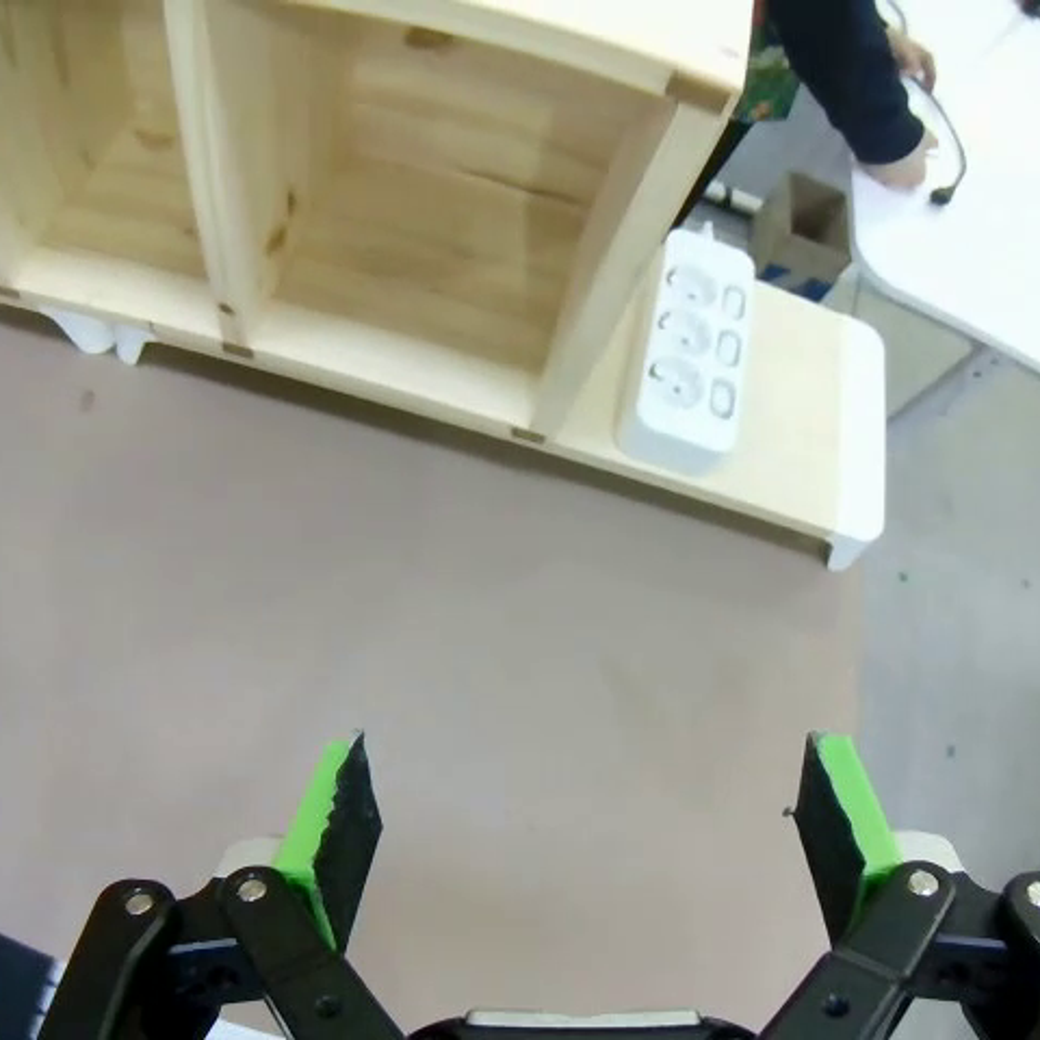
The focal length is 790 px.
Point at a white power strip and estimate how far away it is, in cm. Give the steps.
Pixel: (696, 358)
Edges: (644, 338), (745, 363)
Size in the image = √((745 - 644)² + (363 - 338)²) = 104 px
Actual size ≈ 7.1 cm
Depth = focal length · actual size / size in the image = 790 · 7.1 / 104 = 53.9 cm
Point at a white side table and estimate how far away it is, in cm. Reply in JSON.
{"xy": [1030, 237], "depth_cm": 86.8}
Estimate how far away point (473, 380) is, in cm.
47.3
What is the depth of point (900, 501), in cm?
180.2
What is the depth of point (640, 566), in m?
0.540
